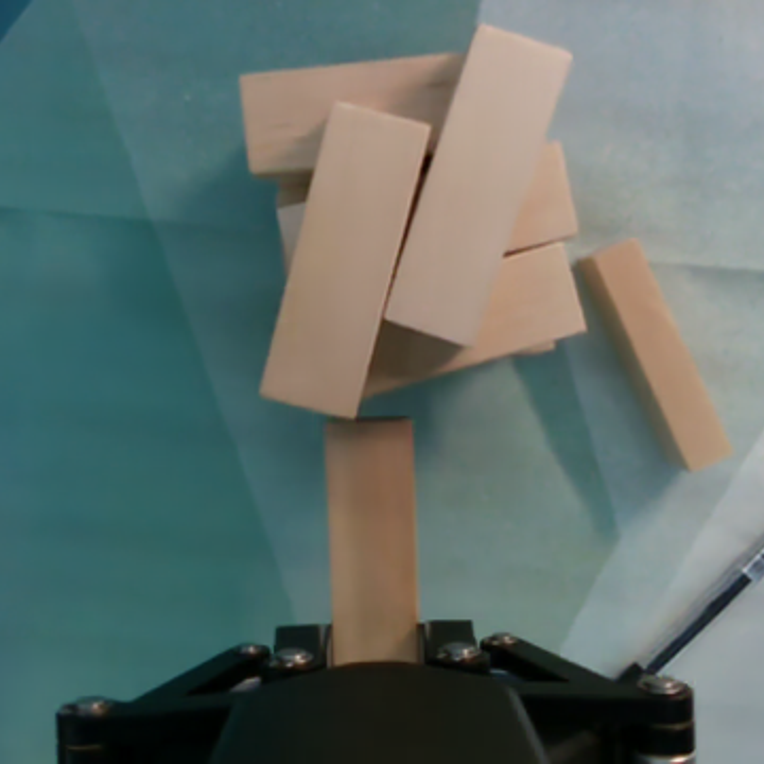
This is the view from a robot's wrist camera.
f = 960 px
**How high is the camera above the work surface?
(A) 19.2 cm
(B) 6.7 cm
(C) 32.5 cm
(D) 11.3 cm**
C

